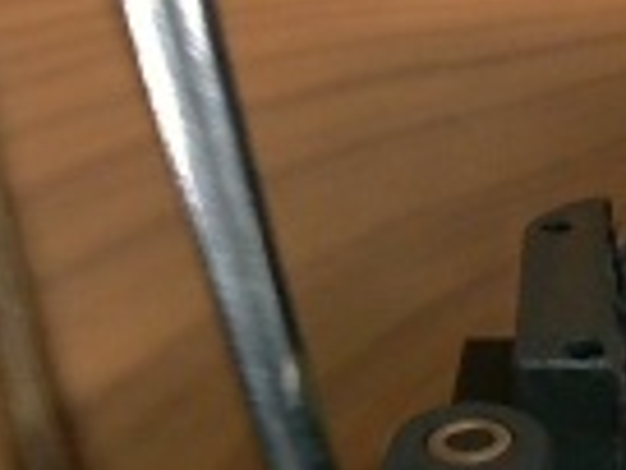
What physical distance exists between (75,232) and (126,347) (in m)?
0.014

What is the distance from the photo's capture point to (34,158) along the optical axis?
124 mm

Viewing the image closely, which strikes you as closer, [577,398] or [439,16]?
[577,398]

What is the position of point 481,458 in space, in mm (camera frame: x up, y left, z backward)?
(-15, -11, -68)

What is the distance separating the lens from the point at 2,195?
4.80 inches

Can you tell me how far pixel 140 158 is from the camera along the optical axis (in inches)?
4.99

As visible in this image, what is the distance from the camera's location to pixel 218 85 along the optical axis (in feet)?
0.433

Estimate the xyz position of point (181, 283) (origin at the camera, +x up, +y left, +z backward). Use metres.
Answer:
(-0.006, 0.014, -0.122)

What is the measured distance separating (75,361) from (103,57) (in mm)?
37

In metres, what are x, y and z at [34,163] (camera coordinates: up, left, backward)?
(0.008, 0.030, -0.124)

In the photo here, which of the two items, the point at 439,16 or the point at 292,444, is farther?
the point at 439,16

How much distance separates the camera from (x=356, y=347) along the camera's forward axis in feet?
0.405

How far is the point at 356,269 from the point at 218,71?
1.20 inches

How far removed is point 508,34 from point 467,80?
0.011m

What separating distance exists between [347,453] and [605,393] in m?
0.051

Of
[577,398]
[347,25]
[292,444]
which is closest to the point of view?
[577,398]

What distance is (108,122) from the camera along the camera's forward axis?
12.8 cm

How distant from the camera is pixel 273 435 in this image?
11.8 centimetres

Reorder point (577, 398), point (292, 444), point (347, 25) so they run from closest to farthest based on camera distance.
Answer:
1. point (577, 398)
2. point (292, 444)
3. point (347, 25)

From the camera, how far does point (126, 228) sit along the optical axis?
0.123 metres

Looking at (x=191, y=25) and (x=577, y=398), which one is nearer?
(x=577, y=398)

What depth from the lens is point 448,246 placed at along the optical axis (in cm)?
13.1

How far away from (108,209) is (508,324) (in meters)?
0.050
